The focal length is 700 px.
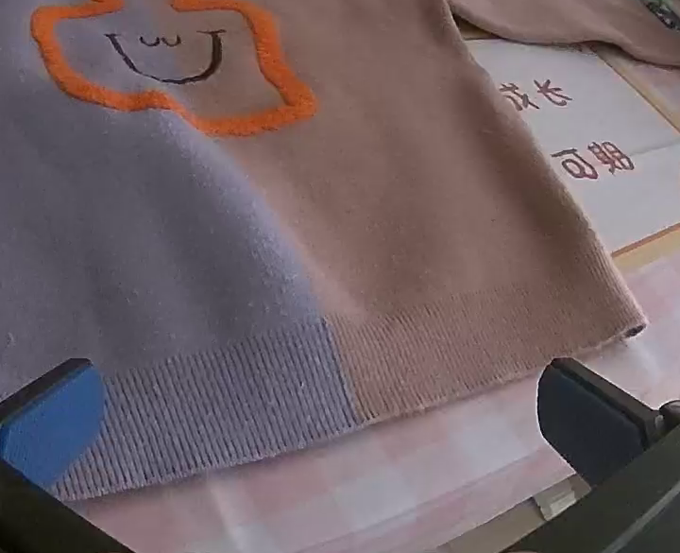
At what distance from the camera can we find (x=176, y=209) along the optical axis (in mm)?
268

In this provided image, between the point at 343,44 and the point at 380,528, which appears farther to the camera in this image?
the point at 343,44

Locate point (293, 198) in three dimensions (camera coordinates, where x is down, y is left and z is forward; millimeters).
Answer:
(-34, 20, 306)

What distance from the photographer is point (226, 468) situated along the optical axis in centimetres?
22.6

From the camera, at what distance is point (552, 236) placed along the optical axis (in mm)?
326

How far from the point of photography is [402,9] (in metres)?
0.43

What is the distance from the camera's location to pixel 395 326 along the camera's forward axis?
0.27 metres

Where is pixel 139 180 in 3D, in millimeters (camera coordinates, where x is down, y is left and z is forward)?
(-38, 80, 272)

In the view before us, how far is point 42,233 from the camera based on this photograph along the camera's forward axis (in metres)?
0.25

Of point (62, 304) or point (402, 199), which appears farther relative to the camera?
point (402, 199)

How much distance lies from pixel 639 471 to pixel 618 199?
34.0 cm

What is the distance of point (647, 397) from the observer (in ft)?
0.97

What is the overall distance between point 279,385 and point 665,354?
7.56 inches

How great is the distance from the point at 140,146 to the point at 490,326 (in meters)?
0.16

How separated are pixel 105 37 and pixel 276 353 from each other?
0.684ft

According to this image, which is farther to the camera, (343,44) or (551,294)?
(343,44)

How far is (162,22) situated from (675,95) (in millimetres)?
389

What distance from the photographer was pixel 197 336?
0.24 meters

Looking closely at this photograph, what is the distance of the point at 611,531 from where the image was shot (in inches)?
2.56

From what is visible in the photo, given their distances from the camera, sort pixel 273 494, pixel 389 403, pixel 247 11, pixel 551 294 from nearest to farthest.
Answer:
pixel 273 494 < pixel 389 403 < pixel 551 294 < pixel 247 11

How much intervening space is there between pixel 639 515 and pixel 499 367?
21.4cm

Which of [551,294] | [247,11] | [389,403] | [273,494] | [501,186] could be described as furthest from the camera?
[247,11]

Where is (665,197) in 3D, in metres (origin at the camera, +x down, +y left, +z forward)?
(-0.045, -0.201, 0.401)
